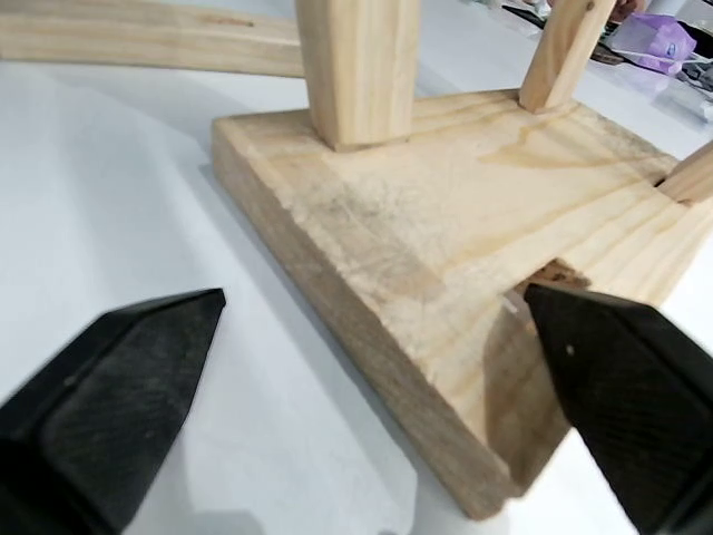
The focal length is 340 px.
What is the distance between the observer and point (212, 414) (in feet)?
0.29

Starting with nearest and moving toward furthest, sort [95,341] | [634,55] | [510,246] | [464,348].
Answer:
[95,341] → [464,348] → [510,246] → [634,55]

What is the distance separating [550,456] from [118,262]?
13.5 cm

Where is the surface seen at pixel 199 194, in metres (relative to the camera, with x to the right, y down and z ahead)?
(-0.064, -0.037, 0.136)

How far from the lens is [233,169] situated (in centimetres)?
11.5

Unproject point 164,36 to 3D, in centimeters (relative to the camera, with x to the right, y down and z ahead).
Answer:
(-10.7, -13.6, 18.4)

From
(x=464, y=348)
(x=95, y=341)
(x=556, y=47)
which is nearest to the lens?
(x=95, y=341)

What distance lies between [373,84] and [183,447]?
0.13m

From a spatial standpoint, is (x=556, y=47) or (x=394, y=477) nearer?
(x=394, y=477)

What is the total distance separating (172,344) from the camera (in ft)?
0.24

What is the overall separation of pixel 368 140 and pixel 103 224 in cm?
9.7

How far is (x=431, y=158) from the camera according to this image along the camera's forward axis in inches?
5.33

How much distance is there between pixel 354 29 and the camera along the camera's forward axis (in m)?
0.11

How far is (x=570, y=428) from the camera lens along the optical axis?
79 mm

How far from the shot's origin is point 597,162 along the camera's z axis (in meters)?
0.18

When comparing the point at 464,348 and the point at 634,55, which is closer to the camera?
the point at 464,348

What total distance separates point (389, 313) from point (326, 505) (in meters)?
0.05

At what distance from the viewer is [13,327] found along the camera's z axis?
8.9 centimetres

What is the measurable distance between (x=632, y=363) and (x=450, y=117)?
0.14m

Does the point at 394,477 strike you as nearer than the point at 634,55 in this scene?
Yes

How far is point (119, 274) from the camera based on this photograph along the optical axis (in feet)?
0.35

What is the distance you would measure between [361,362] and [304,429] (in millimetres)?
24

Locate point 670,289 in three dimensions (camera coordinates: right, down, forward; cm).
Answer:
(11.5, 0.1, 12.5)
